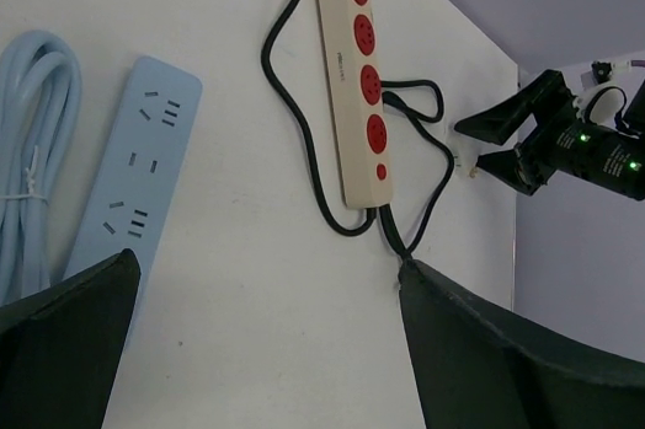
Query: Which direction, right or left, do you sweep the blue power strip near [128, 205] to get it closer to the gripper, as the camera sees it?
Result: Right
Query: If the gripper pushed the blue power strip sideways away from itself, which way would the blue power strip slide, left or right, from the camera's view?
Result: Left
